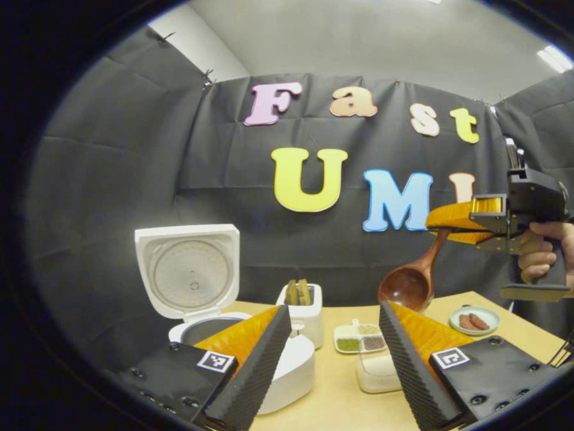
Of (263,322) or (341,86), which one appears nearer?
(263,322)

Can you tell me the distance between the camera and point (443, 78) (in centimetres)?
139.9

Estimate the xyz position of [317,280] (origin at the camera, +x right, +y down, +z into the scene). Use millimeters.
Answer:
(136, 345, 917)

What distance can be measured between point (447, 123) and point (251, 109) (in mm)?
1138

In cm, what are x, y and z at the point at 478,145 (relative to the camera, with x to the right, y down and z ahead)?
(110.9, -50.3, 76.5)

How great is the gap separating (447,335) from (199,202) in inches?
42.64

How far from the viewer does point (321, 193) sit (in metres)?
0.930

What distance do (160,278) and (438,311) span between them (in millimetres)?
983

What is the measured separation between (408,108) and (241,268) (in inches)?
52.14

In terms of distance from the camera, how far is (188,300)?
452 millimetres

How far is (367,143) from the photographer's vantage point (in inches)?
35.66

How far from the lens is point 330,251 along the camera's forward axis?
914 millimetres

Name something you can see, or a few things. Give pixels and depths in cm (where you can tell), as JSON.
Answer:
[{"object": "dark wooden spoon", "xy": [410, 282]}, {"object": "wooden table", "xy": [342, 408]}, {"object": "white rice box", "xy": [376, 371], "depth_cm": 35.5}, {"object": "white toaster", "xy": [305, 315], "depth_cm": 51.2}, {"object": "white rice cooker", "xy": [277, 376]}]

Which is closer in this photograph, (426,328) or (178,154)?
(426,328)

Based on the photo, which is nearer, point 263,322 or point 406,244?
point 263,322

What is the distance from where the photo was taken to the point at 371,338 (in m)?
0.524

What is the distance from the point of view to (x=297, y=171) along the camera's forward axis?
94.7 centimetres

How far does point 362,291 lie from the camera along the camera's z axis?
2.890ft
